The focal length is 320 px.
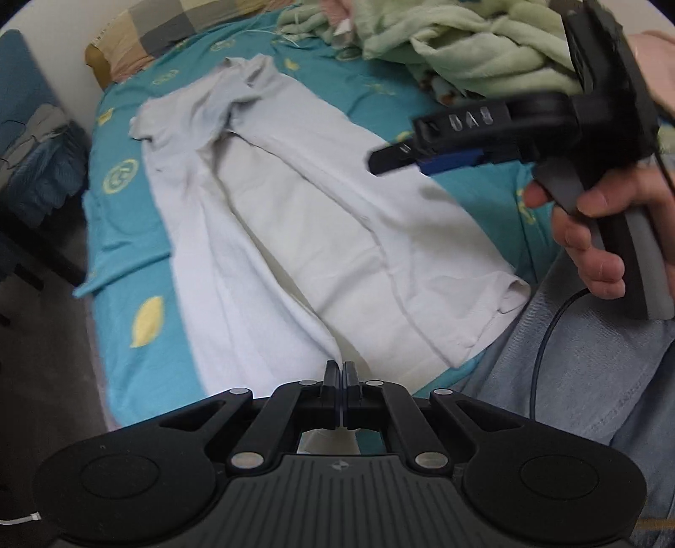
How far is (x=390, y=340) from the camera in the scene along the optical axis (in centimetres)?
27.5

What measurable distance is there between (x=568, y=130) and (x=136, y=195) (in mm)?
513

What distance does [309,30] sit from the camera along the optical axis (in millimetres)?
610

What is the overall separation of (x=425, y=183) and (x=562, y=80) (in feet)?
0.883

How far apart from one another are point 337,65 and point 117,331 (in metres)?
0.622

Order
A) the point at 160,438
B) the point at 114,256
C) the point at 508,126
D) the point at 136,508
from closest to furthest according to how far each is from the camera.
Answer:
1. the point at 136,508
2. the point at 160,438
3. the point at 508,126
4. the point at 114,256

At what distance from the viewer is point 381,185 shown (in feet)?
1.105

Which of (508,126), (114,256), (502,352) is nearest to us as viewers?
(508,126)

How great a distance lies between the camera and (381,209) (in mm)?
326

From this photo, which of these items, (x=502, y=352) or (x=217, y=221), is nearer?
(x=502, y=352)

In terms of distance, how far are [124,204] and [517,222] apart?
0.546m

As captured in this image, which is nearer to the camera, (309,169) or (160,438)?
(160,438)

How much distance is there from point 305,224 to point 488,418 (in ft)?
0.929

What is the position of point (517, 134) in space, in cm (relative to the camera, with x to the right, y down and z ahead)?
(8.9, -8.1, 12.5)

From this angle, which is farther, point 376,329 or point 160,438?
point 376,329

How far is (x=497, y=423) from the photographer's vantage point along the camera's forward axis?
0.076 m

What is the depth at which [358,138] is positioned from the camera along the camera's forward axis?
370mm

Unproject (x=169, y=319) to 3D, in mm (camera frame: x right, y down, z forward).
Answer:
(-184, 26, 304)

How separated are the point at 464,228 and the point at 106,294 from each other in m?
0.446

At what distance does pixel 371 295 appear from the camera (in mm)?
294

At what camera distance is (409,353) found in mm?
269

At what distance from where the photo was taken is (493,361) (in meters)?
0.258

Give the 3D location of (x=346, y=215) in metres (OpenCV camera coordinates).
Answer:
(0.006, -0.085, 0.329)
